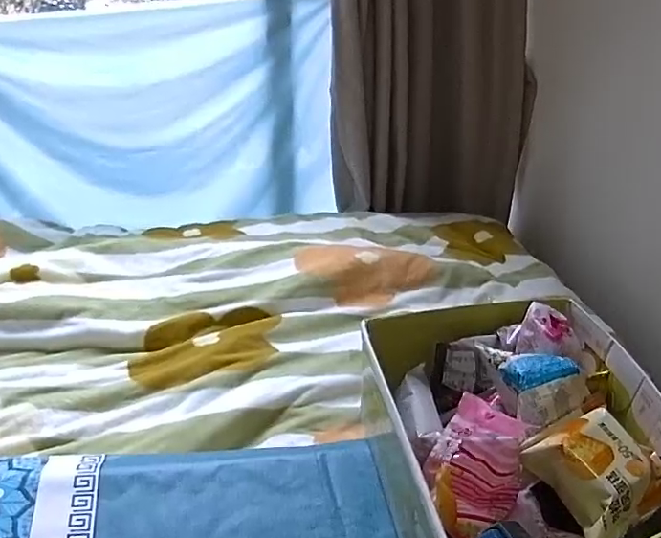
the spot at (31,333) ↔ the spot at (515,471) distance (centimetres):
99.6
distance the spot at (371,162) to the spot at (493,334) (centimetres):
115.6
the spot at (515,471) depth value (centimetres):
41.8
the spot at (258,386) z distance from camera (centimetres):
97.1
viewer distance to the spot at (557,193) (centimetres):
160.0
